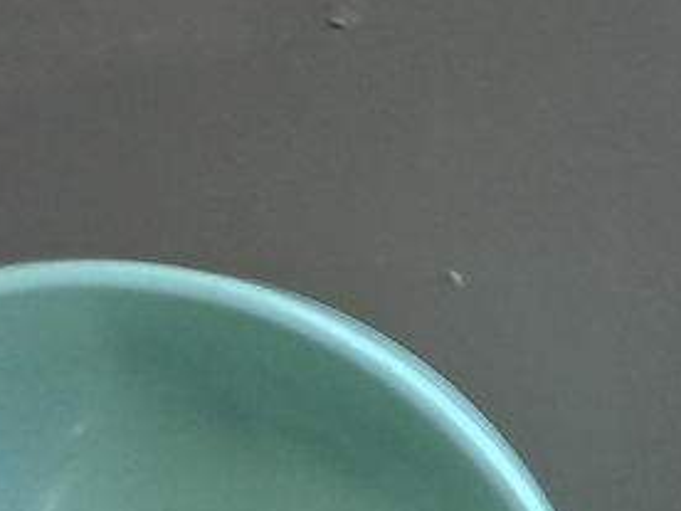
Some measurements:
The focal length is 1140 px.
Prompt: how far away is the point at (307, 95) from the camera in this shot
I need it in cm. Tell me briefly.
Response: About 19.1 cm.

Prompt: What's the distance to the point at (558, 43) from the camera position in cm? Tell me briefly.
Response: Close to 18.0 cm.

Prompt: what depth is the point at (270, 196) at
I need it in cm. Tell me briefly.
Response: Around 19.4 cm.

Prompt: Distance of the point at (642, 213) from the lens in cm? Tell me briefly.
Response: About 18.1 cm.

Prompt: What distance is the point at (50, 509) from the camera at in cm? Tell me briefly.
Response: Maybe 19.1 cm.

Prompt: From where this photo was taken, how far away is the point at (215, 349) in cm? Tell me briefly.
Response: 18.5 cm, roughly.

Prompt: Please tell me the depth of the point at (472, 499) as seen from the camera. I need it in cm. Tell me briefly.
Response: Depth: 18.7 cm.

